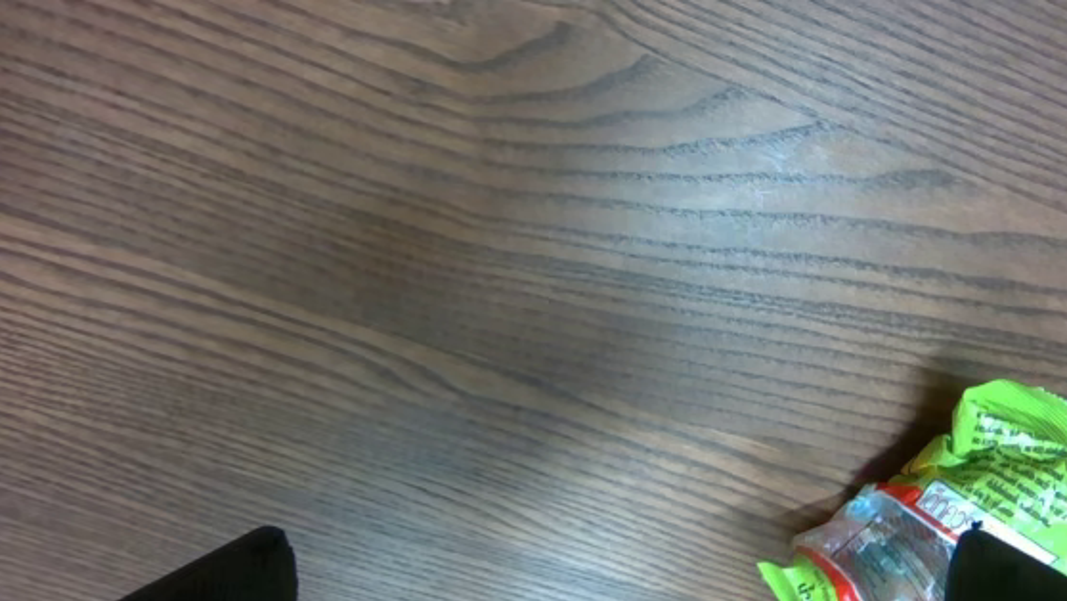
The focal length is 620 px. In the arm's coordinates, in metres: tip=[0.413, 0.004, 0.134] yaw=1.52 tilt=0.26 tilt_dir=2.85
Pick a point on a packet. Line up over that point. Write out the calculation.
Packet: at (1027, 475)
Going straight down, the gripper lands at: (586, 359)
Error right in the picture ≈ 0.150 m
Error up in the picture ≈ -0.032 m
Picture right, in the arm's axes = (cos(yaw), sin(yaw)) = (cos(1.52), sin(1.52)) = (0.051, 0.999)
Picture up, in the arm's axes = (-sin(yaw), cos(yaw)) = (-0.999, 0.051)
Move = error right × picture right + error up × picture up = 0.150 × (0.051, 0.999) + (-0.032) × (-0.999, 0.051) = (0.040, 0.148) m
Target = tip + move = (0.413, 0.004) + (0.040, 0.148) = (0.453, 0.152) m
Length of the move = √(0.040² + 0.148²) = 0.153 m
Lined up already (within 0.02 m)? 0.153 ≥ 0.02, so no
